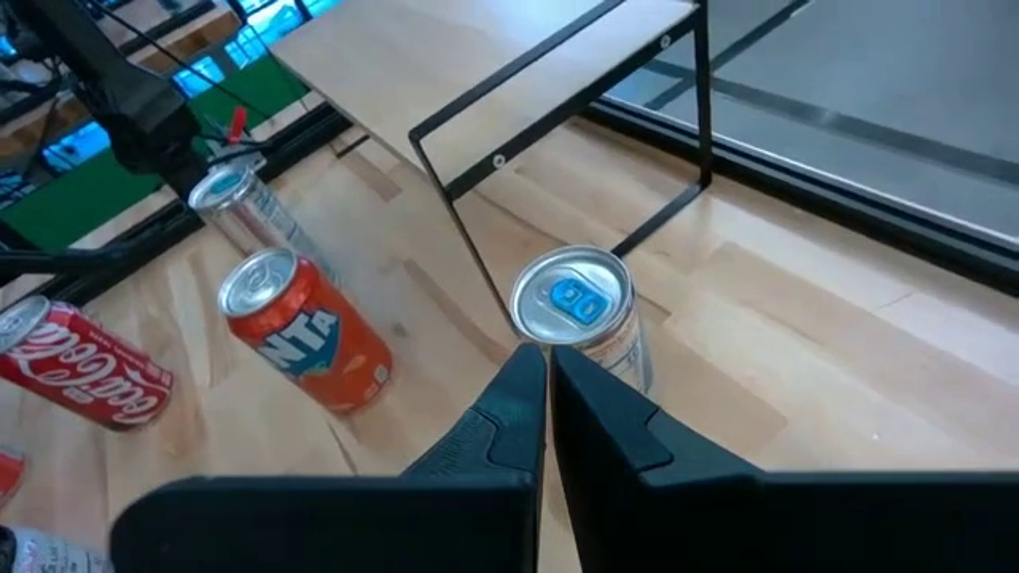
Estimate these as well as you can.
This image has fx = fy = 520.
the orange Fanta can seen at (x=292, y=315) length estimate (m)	0.128
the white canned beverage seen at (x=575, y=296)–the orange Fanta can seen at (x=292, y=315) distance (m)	0.183
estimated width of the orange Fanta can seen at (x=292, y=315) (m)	0.062
